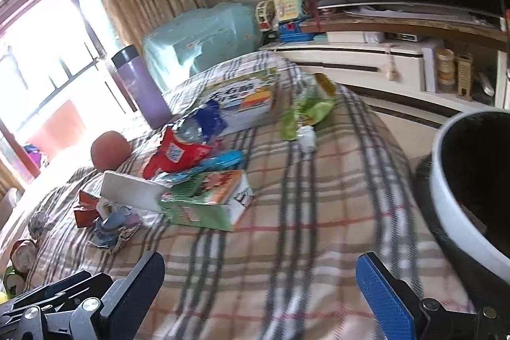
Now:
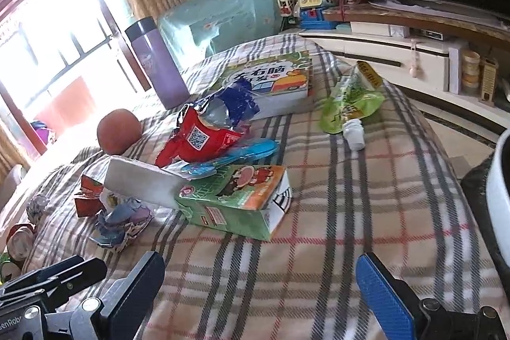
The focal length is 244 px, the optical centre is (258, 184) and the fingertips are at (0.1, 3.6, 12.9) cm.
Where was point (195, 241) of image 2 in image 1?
[175, 236]
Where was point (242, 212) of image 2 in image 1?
[208, 207]
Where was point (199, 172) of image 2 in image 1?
[176, 179]
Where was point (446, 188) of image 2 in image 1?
[385, 176]
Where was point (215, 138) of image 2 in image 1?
[188, 152]
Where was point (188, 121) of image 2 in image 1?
[167, 139]
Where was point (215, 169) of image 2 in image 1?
[188, 177]
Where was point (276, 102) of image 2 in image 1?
[243, 117]
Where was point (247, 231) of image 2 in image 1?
[215, 223]
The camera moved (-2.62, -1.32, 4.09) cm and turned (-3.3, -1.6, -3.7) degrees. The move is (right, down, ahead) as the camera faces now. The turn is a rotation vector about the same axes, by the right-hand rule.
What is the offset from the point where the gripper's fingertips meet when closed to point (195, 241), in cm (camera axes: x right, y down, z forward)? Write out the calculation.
Same point in image 1: (175, 236)
Lens distortion: small
Without the rotation = (175, 236) rotated by (3.3, 1.6, 3.7) degrees = (181, 216)
Shift in y = 216 - 241 = -25 px
Pixels from centre = 216 - 184 = 32 px
Depth = (focal length · move down - pixels from centre · move ahead) / shift = (244 · (-1.32) - 32 · 4.09) / (-25) = (-322.08 - 130.88) / (-25) = -452.96 / (-25) = 18.1 cm
Right of the camera ≈ -4.8 cm
Down from the camera ≈ 4.4 cm
From the fingertips = (right, down, depth) - fingertips = (-4.8, 4.4, 18.1) - (0.1, 3.6, 12.9) = (-4.9, 0.8, 5.2) cm
Between the fingers? no
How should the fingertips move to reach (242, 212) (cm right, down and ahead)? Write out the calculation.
Same point in image 1: (208, 207)
Lens distortion: small
Without the rotation = (208, 207) rotated by (3.3, 1.6, 3.7) degrees = (214, 190)
Shift in x = 214 - 242 = -28 px
Pixels from centre = 214 - 258 = -44 px
Depth = (focal length · move right - pixels from centre · move ahead) / shift = (244 · (-2.62) - (-44) · 4.09) / (-28) = (-639.28 - (-179.96)) / (-28) = -459.32 / (-28) = 16.4 cm
Right of the camera = (x - centre x) · depth / focal length = (242 - 258) · 16.4 / 244 = -1.1 cm
Down from the camera = (y - centre y) · depth / focal length = (212 - 184) · 16.4 / 244 = 1.9 cm
From the fingertips = (right, down, depth) - fingertips = (-1.1, 1.9, 16.4) - (0.1, 3.6, 12.9) = (-1.2, -1.7, 3.5) cm
Between the fingers? no
